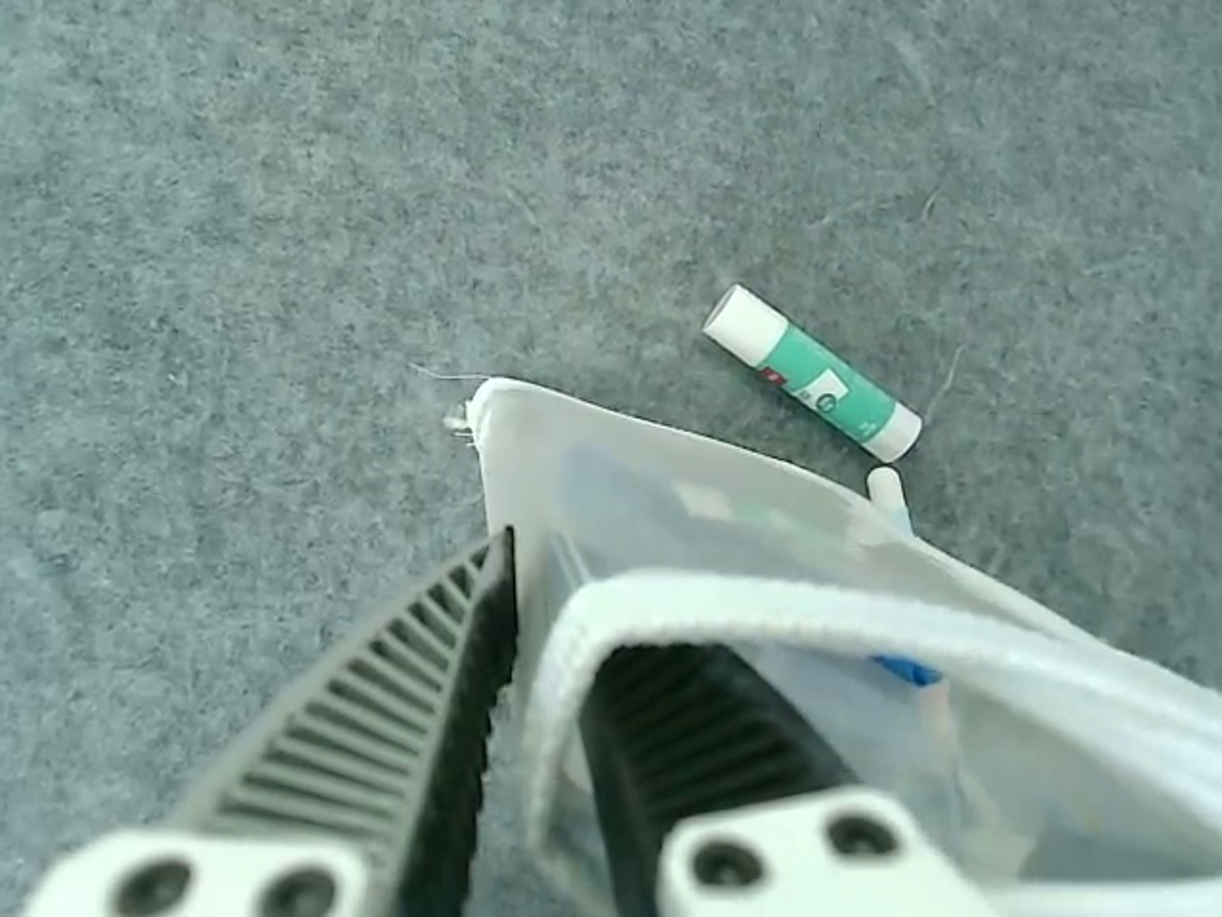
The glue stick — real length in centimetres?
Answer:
Estimated 8.1 cm.
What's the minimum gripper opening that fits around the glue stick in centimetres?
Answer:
About 1.8 cm.
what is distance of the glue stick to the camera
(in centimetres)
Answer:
Looks like 27.2 cm.
